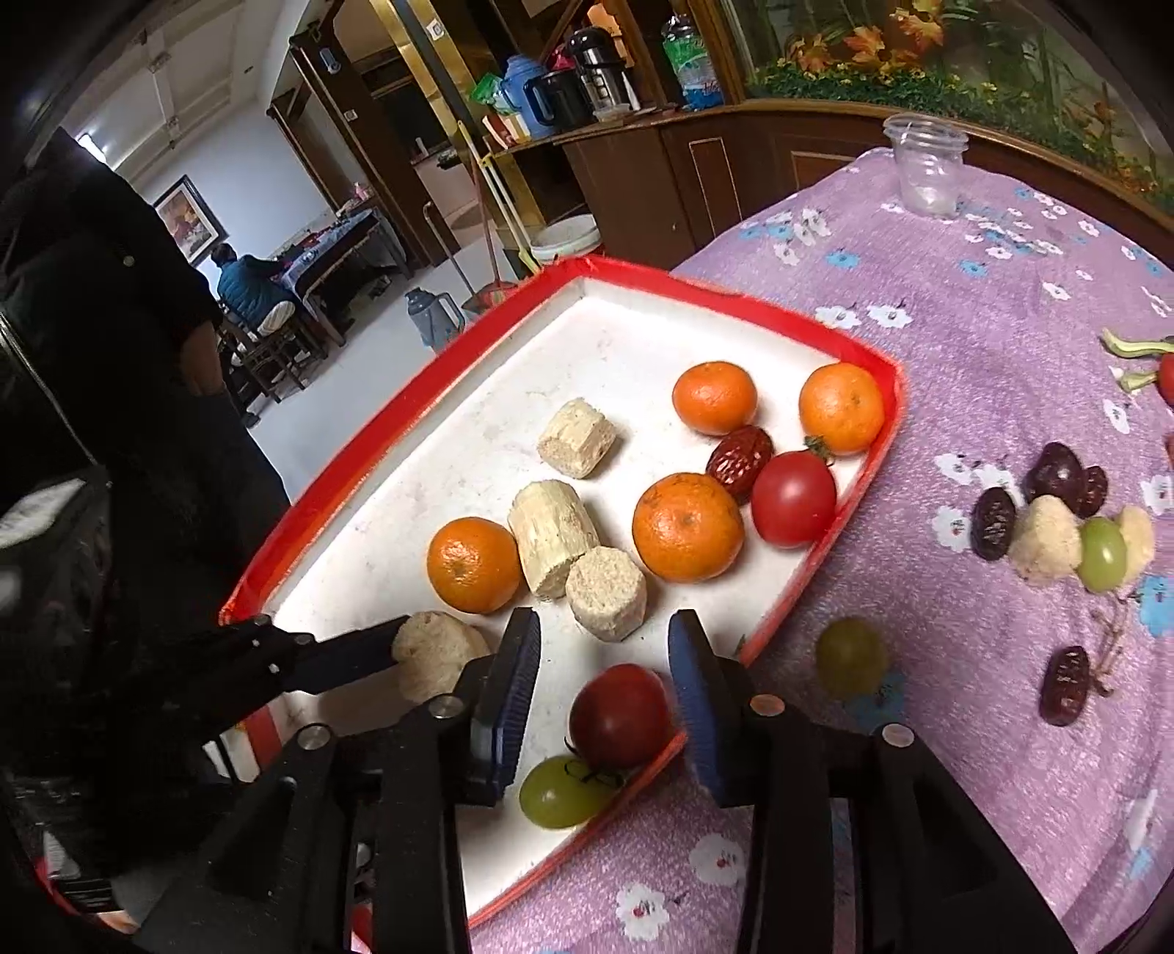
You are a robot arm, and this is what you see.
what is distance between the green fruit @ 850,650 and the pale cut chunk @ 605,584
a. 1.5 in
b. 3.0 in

b

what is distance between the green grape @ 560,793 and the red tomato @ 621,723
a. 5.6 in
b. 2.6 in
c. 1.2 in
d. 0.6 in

c

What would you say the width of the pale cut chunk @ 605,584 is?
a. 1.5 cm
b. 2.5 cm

b

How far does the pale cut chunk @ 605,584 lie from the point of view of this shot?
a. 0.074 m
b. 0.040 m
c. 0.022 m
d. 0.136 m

d

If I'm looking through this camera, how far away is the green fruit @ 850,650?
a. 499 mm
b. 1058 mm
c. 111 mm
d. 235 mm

c

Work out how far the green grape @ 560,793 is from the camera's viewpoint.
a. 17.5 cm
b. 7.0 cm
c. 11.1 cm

c

